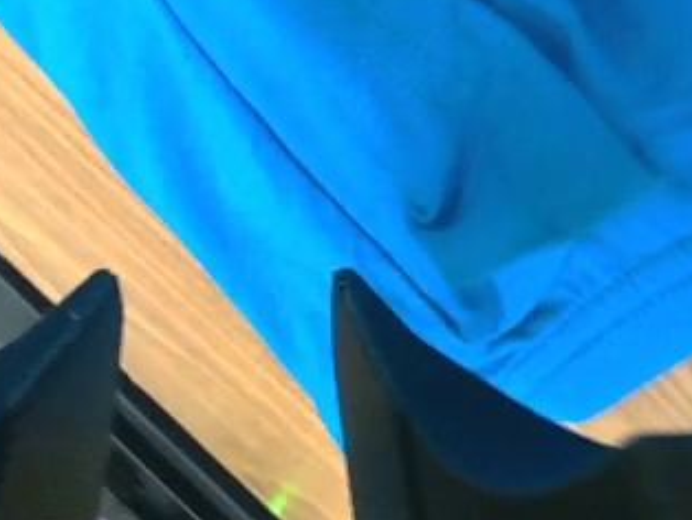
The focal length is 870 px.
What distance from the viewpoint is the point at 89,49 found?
0.216m

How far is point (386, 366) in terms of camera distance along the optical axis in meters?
0.103

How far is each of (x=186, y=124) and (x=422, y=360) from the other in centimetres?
13.1

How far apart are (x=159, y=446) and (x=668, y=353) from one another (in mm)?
222

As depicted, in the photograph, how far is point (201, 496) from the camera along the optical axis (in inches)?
14.03

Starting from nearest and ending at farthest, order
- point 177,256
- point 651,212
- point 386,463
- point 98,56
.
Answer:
point 386,463 → point 651,212 → point 98,56 → point 177,256

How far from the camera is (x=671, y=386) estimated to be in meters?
0.207

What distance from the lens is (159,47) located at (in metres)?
0.204

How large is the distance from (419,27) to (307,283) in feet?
0.343

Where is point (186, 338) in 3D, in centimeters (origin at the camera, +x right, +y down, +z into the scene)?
(-5.5, 2.6, 29.4)

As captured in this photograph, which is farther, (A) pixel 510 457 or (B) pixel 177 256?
(B) pixel 177 256

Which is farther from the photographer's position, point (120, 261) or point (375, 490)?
point (120, 261)

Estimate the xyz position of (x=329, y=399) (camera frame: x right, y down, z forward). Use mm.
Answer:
(-5, 38, 246)

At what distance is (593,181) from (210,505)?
263mm

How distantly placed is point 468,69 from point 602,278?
2.80 inches

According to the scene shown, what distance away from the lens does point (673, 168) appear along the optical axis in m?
0.167

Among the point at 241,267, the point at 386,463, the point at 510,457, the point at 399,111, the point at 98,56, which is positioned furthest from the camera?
the point at 241,267

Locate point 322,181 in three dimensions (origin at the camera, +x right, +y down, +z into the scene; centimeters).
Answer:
(-0.6, -1.9, 20.6)

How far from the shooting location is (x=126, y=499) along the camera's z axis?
382mm

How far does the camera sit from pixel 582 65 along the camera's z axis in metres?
0.135

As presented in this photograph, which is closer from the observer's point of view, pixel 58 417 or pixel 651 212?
pixel 58 417

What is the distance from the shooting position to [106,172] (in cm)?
26.0

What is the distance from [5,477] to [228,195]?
14.7cm
